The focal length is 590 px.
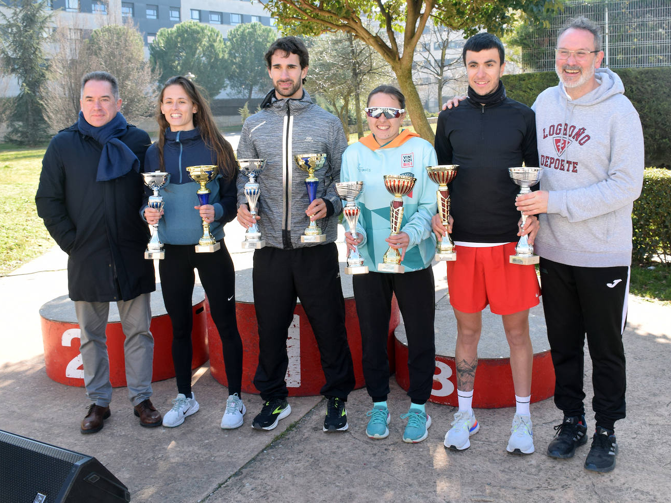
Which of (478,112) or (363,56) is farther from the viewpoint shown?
(363,56)

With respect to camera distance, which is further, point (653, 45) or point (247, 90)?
point (247, 90)

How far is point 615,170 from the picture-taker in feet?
10.0

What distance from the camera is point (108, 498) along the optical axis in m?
2.58

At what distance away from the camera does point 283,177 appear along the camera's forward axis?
3732mm

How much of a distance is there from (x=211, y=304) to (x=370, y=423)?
51.0 inches

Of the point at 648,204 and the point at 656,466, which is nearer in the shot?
the point at 656,466

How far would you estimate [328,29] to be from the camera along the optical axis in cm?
1036

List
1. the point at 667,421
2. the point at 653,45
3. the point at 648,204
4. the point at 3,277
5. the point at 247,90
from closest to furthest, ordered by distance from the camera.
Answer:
1. the point at 667,421
2. the point at 648,204
3. the point at 3,277
4. the point at 653,45
5. the point at 247,90

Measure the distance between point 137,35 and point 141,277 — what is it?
43939 mm

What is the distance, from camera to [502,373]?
398 centimetres

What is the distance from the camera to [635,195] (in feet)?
10.1

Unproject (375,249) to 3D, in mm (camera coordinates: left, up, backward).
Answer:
(-245, 14, -3582)

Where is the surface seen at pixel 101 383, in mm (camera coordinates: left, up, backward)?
(1620, -918, -4074)

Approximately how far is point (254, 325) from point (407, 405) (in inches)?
49.4

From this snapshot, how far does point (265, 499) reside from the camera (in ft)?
10.2

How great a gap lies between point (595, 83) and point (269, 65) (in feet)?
6.34

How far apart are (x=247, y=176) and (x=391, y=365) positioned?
1.93 metres

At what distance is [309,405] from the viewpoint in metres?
4.21

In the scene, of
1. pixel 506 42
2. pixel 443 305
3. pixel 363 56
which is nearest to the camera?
pixel 443 305

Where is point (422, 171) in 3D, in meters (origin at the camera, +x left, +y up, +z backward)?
(-0.51, 0.47, -3.46)

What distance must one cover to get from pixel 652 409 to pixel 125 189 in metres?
3.79

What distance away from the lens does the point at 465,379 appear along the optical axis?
12.0 ft
